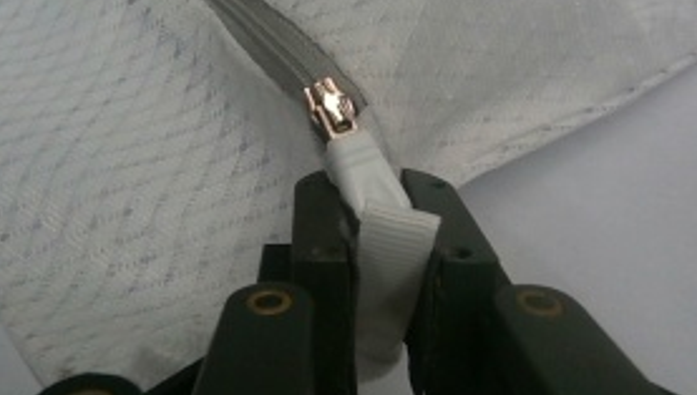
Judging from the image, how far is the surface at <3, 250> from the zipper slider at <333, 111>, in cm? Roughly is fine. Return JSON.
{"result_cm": 9}
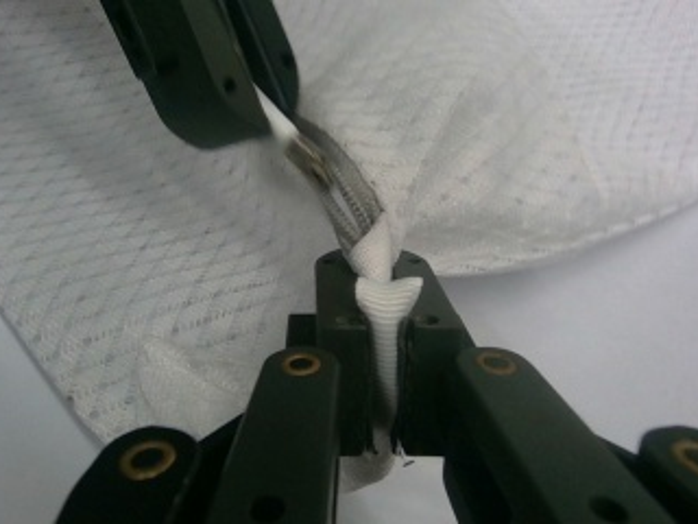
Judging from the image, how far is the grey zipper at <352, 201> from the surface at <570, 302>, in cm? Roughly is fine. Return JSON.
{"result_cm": 10}
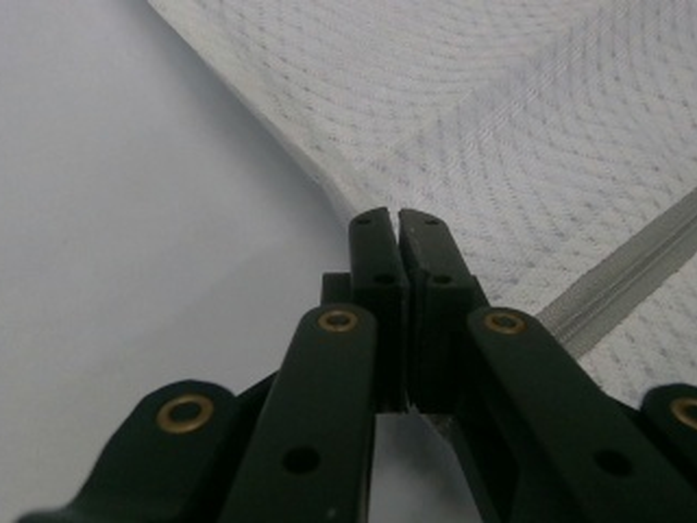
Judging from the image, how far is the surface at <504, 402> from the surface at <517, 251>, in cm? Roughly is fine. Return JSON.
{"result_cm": 8}
